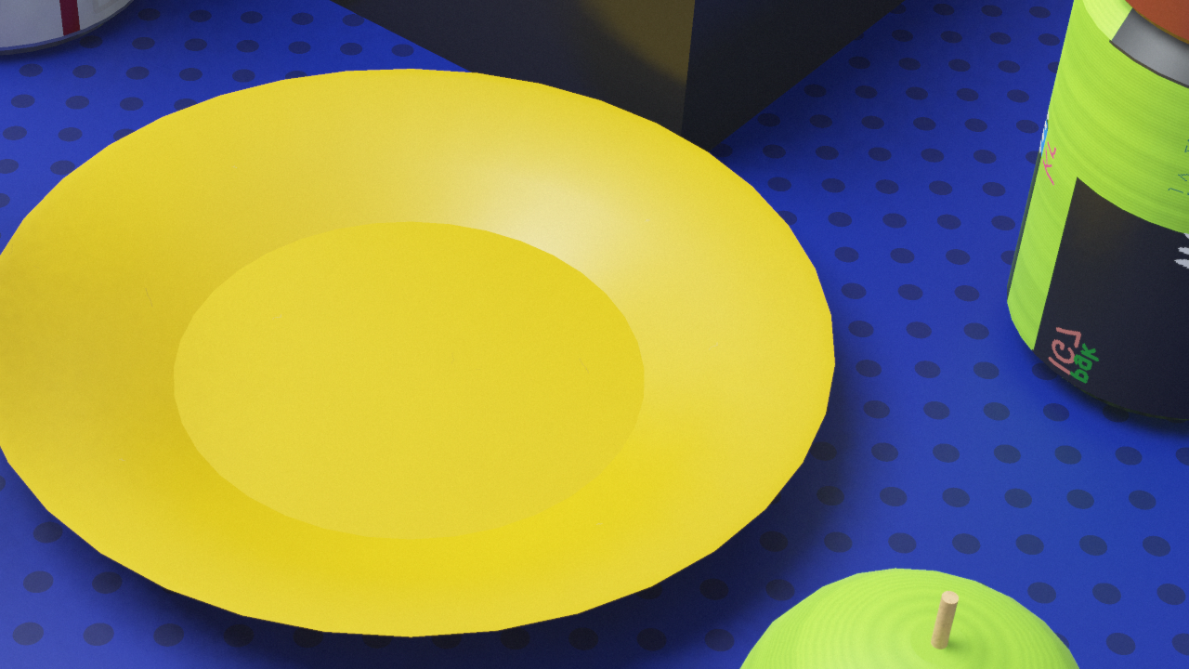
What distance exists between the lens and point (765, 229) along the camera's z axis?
47.1 cm

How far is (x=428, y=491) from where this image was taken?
0.427 meters

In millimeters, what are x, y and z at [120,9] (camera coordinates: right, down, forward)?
(-114, -78, 541)

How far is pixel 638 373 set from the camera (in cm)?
45.6

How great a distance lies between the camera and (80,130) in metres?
0.512

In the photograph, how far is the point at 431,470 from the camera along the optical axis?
431 mm

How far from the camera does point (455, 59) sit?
1.769 ft

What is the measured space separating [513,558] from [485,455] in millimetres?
34

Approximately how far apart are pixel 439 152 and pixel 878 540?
135 millimetres

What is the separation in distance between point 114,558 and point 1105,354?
0.196 metres

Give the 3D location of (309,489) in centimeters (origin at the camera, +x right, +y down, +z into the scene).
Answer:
(-5.4, 2.9, 42.6)

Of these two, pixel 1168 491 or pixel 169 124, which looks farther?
pixel 169 124

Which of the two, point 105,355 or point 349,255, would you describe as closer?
point 105,355

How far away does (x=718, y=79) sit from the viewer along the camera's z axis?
507 mm

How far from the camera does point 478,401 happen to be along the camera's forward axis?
447 mm

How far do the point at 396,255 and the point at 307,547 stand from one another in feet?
0.297

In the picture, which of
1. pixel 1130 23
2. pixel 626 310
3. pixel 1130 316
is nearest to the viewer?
pixel 1130 23
